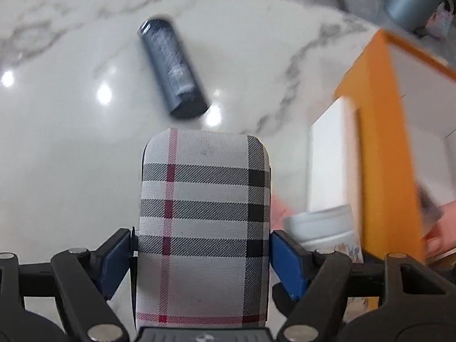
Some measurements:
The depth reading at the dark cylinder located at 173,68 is 12.6 in.
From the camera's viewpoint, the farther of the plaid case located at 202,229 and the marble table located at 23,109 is the marble table.
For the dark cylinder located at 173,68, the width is 1.5 in.
